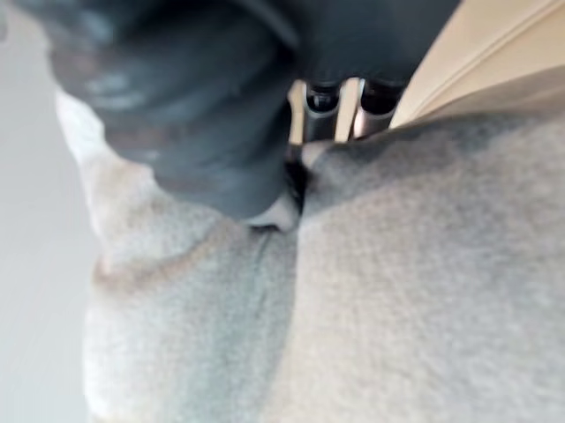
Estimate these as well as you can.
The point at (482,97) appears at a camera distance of 9.5 cm.
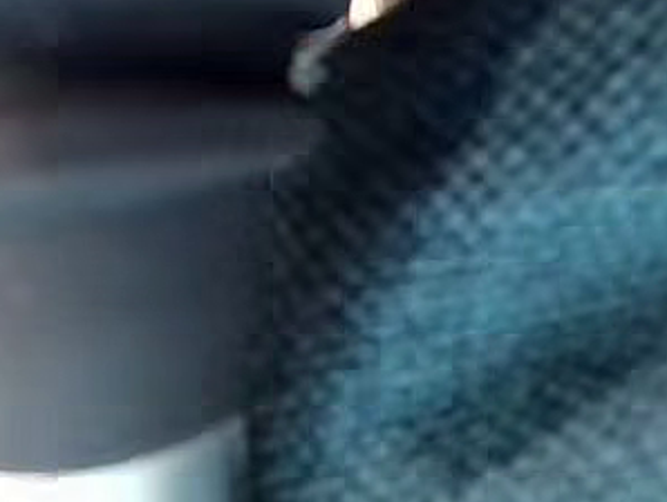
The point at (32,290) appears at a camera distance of 6.0 cm.
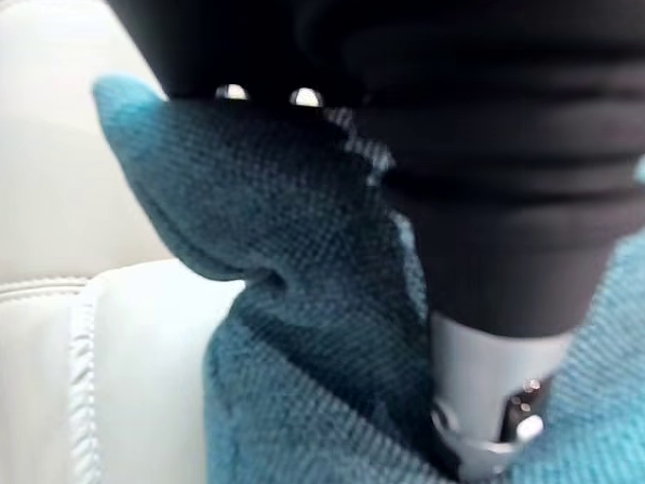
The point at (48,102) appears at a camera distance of 18.4 cm.
